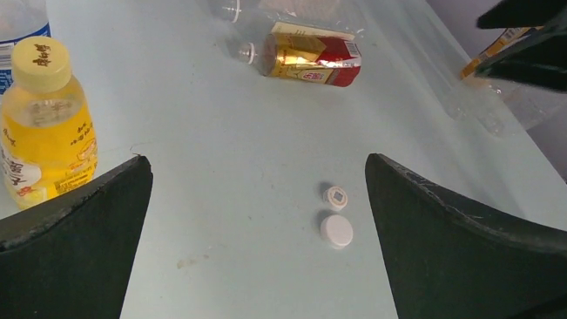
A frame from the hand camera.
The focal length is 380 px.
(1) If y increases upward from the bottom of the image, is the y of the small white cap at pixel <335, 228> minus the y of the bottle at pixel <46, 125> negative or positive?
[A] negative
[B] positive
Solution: A
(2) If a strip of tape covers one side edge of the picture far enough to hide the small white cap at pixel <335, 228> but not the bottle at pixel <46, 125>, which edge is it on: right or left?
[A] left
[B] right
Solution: B
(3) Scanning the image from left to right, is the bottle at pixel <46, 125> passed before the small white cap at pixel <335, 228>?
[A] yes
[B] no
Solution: A
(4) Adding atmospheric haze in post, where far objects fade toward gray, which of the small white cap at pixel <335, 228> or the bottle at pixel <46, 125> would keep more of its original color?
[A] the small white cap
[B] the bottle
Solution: B
